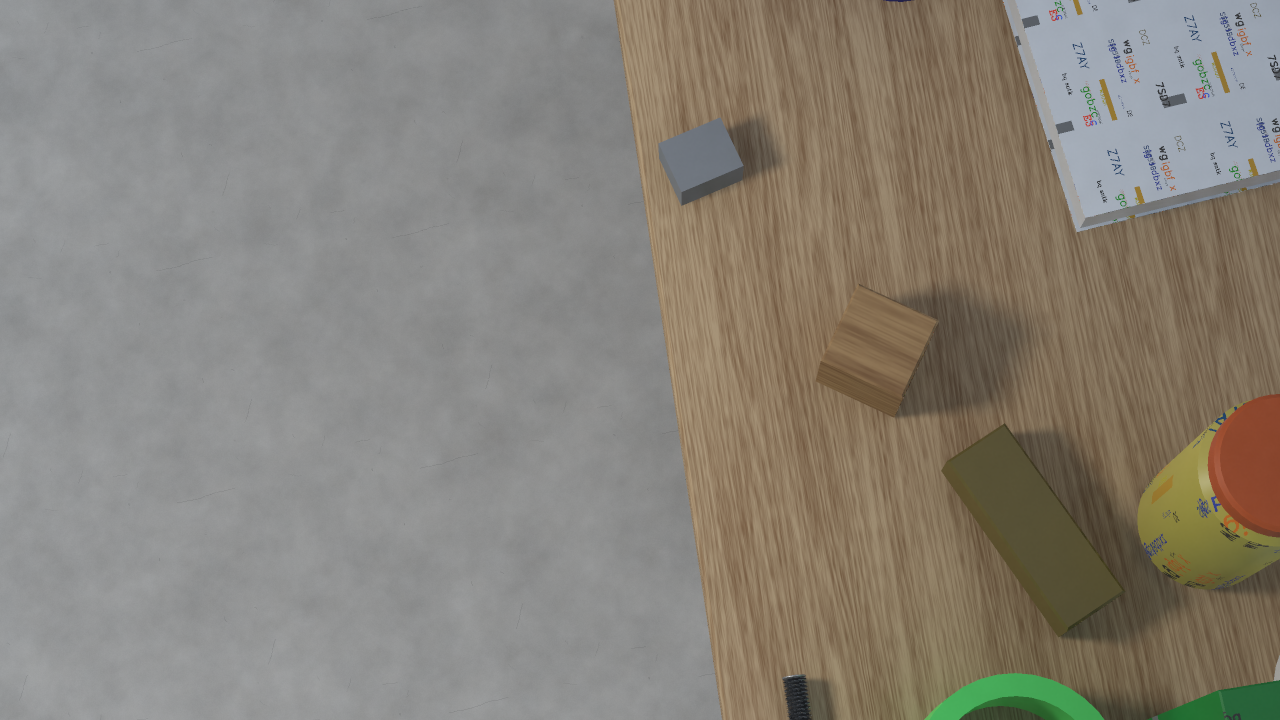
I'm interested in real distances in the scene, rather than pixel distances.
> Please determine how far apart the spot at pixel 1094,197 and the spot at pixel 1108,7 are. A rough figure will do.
roughly 10 centimeters
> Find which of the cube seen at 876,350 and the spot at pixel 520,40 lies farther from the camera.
the spot at pixel 520,40
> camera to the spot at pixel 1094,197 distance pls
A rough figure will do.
roughly 106 centimeters
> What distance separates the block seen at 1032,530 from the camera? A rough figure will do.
roughly 101 centimeters
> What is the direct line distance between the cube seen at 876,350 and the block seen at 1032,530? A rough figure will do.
roughly 11 centimeters
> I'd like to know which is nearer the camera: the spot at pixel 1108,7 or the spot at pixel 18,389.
the spot at pixel 1108,7
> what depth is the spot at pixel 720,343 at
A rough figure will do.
roughly 106 centimeters
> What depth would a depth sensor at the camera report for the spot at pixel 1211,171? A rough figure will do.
roughly 106 centimeters
